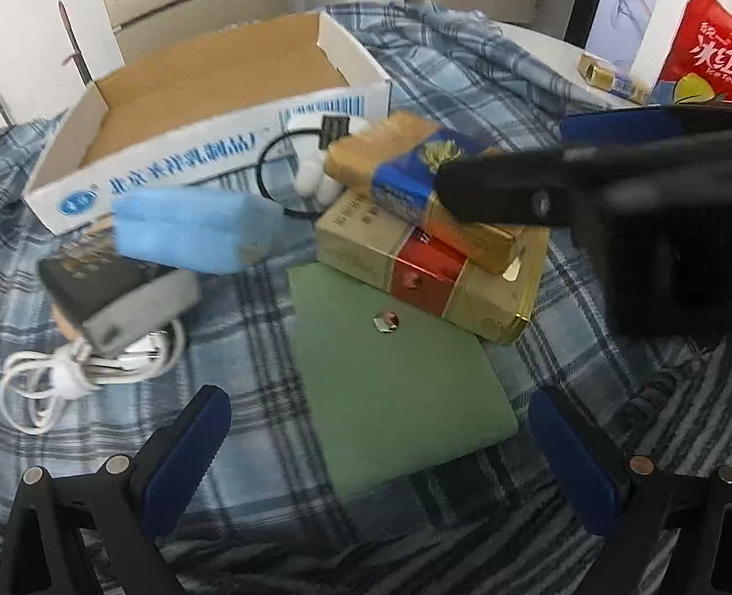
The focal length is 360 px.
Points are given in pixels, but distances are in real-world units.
[request] What's the distance between point (330, 506) and point (97, 218)? Tell me briefly.
[reply] They're about 0.21 meters apart.
[request] how far away is point (144, 429) from point (314, 320)
Tell me briefly.
[reply] Estimated: 0.09 meters.
[request] Point (453, 119) and point (460, 102): distance? Tell me briefly.
[reply] Approximately 0.03 meters.
[request] Tell me: point (453, 119) or point (99, 167), which is nearer the camera? Tell me briefly.
[reply] Point (99, 167) is the nearer one.
[request] What's the distance to point (97, 218) from the camera position? Tell me briefly.
[reply] It's 0.18 meters away.
[request] In terms of distance from the camera, by what margin does point (460, 102) exceed point (144, 429)? Tell me briefly.
[reply] It's 0.11 meters farther away.
